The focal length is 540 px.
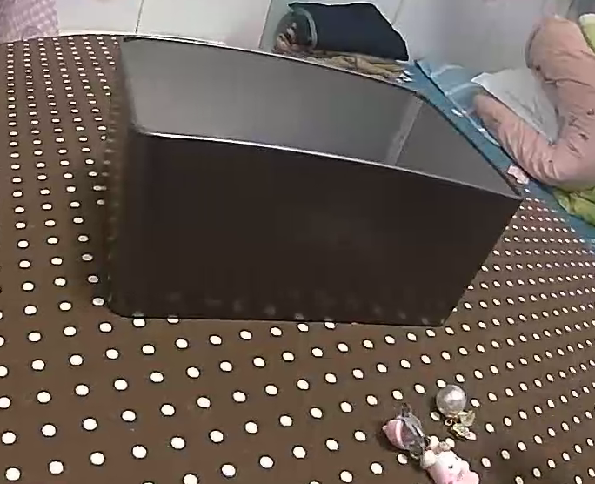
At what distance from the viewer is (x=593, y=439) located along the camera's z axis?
213 millimetres

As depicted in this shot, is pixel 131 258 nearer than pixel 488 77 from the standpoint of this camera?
Yes

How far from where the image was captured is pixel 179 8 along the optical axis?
4.902 feet

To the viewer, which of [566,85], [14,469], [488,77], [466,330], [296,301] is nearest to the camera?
[14,469]

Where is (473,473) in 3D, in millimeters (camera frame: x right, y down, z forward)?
(63, 74, 166)

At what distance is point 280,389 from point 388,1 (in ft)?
5.741

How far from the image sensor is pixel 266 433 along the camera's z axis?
6.17 inches

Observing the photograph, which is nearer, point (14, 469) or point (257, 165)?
point (14, 469)

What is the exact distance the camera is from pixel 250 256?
0.174m

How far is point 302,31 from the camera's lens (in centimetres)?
143.0

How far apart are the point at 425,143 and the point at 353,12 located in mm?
1386

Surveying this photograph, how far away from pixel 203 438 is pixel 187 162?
79 mm

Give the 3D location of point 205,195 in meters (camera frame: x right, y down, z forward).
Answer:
(-0.026, -0.014, 0.154)

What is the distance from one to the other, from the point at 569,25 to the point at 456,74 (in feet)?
1.522

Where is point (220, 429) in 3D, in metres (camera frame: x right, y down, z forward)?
(-0.022, 0.056, 0.152)

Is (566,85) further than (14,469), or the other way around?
(566,85)

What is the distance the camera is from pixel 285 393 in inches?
6.78

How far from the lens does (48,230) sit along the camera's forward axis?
7.84 inches

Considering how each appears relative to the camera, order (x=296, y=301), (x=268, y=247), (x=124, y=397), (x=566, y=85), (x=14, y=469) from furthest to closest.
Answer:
(x=566, y=85) → (x=296, y=301) → (x=268, y=247) → (x=124, y=397) → (x=14, y=469)

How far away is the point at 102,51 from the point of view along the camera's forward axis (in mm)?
378

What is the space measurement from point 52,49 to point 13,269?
26.0 cm

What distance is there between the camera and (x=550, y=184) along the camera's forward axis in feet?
4.540

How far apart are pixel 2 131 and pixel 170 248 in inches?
6.21
